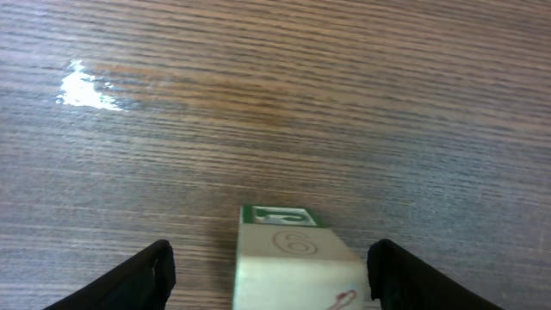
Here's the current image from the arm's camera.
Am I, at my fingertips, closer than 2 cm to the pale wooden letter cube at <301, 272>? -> no
